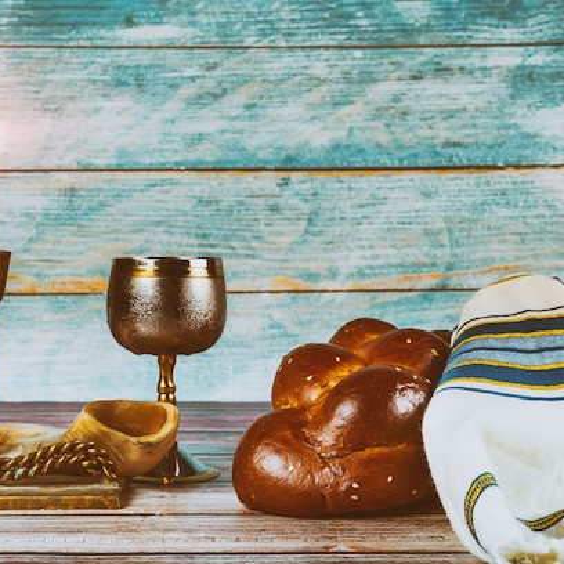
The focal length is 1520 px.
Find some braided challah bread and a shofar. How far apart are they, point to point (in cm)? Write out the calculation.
Braided challah bread: pixel (343, 423), depth ≈ 99.6 cm
Shofar: pixel (91, 425), depth ≈ 107.1 cm
Difference in the image plane ≈ 17.1 cm
Depth difference = 107.1 − 99.6 = 7.5 cm
Distance = √(difference in the image plane² + depth difference²) = √(17.1² + 7.5²) = 18.7 cm
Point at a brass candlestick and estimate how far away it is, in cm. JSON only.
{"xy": [2, 466], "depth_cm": 105.0}
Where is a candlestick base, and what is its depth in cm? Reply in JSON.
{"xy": [35, 495], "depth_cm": 102.5}
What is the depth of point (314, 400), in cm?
103.5
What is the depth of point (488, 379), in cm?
100.9
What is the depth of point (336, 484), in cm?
98.9
